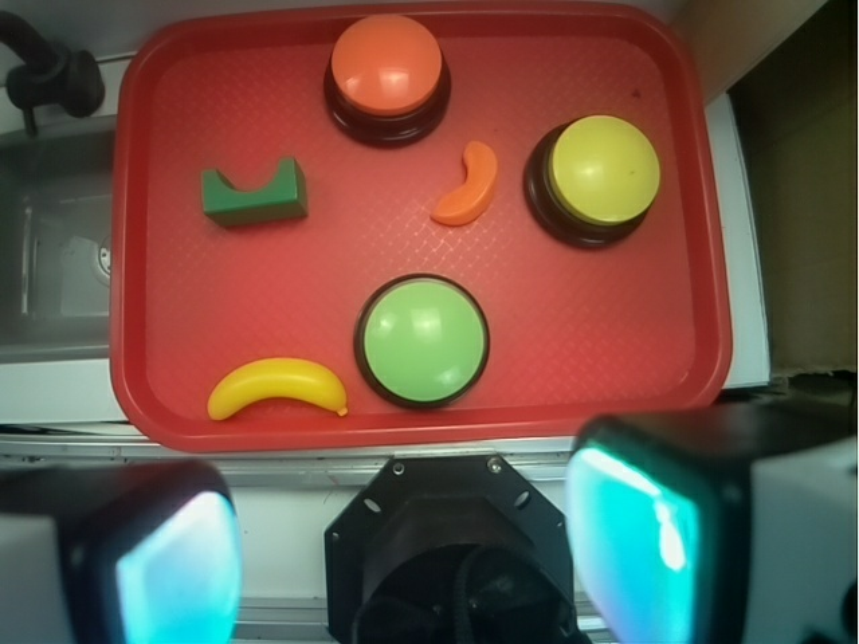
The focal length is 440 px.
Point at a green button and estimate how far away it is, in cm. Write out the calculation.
Pixel: (422, 338)
Opposite edges: (421, 275), (421, 408)
Apparent size = 408 - 275 = 133 px
Physical size ≈ 8.0 cm
Depth = focal length * physical size / apparent size = 440 * 8.0 / 133 = 26.5 cm
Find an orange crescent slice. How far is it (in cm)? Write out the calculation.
Pixel: (467, 184)
Opposite edges: (451, 226), (491, 149)
Apparent size = sqrt((491 - 451)^2 + (226 - 149)^2) = 87 px
Physical size ≈ 5.8 cm
Depth = focal length * physical size / apparent size = 440 * 5.8 / 87 = 29.3 cm
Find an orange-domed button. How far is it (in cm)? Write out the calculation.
Pixel: (388, 70)
Opposite edges: (330, 66), (443, 66)
Apparent size = 443 - 330 = 113 px
Physical size ≈ 7.0 cm
Depth = focal length * physical size / apparent size = 440 * 7.0 / 113 = 27.3 cm
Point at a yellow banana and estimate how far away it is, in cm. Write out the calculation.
Pixel: (275, 388)
Opposite edges: (214, 390), (343, 385)
Apparent size = sqrt((343 - 214)^2 + (390 - 385)^2) = 129 px
Physical size ≈ 7.9 cm
Depth = focal length * physical size / apparent size = 440 * 7.9 / 129 = 26.9 cm
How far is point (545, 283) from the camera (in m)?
0.292
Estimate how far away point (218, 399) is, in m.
0.270
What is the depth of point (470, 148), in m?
0.291
